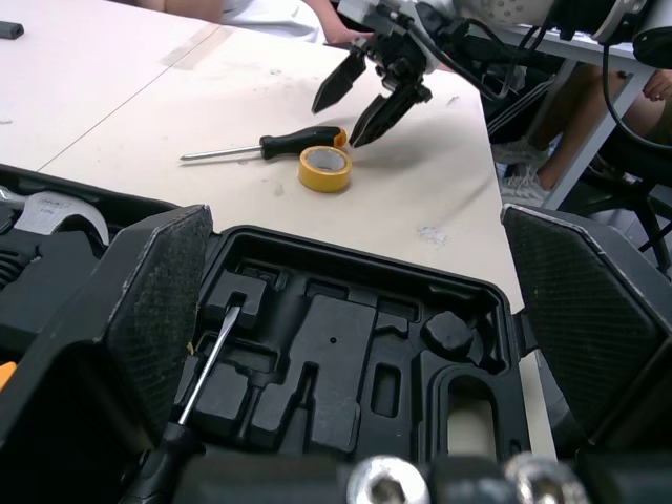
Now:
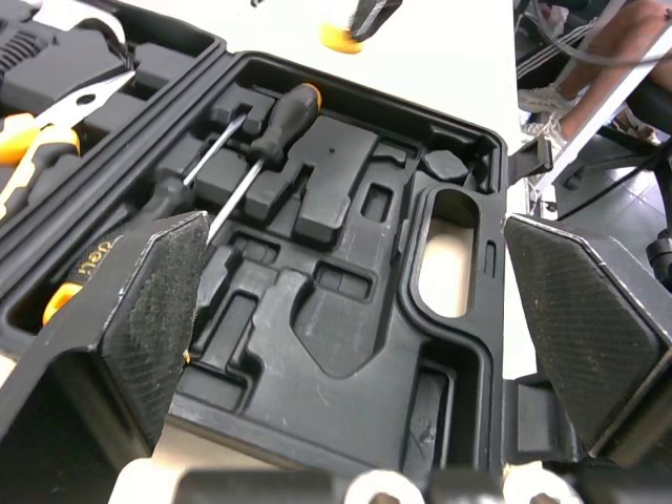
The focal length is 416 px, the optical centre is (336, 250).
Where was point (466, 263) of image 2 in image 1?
[489, 442]
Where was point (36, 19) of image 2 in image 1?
[17, 227]
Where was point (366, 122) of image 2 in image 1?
[363, 285]
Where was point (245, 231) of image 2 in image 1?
hidden
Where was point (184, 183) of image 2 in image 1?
[182, 423]
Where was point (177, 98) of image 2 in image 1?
hidden
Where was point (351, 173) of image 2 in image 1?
[356, 370]
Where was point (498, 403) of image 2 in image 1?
out of view
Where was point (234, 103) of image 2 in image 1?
[227, 296]
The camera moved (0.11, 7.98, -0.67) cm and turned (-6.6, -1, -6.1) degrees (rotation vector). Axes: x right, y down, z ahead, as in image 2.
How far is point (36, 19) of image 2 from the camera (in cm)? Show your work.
Same point in image 1: (17, 227)
Lens distortion: small
Without the rotation = (17, 227) rotated by (6.6, 1, 6.1) degrees = (30, 145)
Parallax in y = 145 − 19 = 126 px
Pixels from centre = 145 − 250 = -105 px
Depth = (focal length × move down − pixels from centre × move ahead) ÷ parallax = (416 × 7.98 − (-105) × (-0.67)) ÷ 126 = (3319.68 − 70.35) ÷ 126 = 3249.33 ÷ 126 = 25.8 cm
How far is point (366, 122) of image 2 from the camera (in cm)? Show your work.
Same point in image 1: (363, 285)
Lens distortion: small
Without the rotation = (363, 285) rotated by (6.6, 1, 6.1) degrees = (369, 240)
Parallax in y = 240 − 122 = 118 px
Pixels from centre = 240 − 250 = -10 px
Depth = (focal length × move down − pixels from centre × move ahead) ÷ parallax = (416 × 7.98 − (-10) × (-0.67)) ÷ 118 = (3319.68 − 6.7) ÷ 118 = 3312.98 ÷ 118 = 28.1 cm
